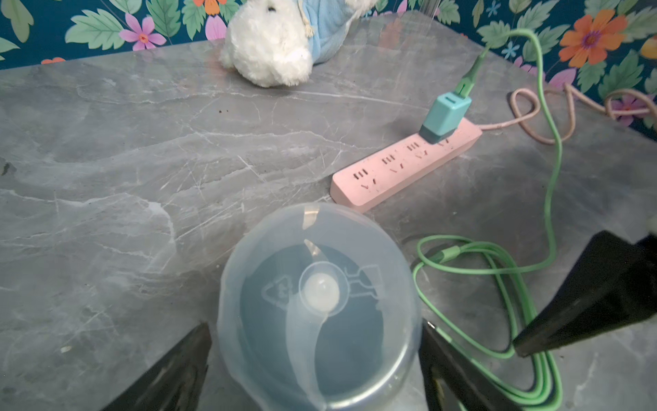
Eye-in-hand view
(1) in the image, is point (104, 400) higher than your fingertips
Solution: No.
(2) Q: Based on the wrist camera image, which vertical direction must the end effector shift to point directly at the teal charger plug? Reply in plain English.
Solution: The answer is up.
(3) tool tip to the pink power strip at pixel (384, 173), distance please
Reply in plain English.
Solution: About 0.191 metres from the pink power strip.
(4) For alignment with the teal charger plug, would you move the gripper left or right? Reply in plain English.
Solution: Right.
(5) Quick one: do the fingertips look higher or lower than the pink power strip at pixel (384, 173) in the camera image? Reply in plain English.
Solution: The fingertips are lower in the camera image.
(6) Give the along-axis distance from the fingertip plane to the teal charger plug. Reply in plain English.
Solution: 0.209 metres along the approach axis.
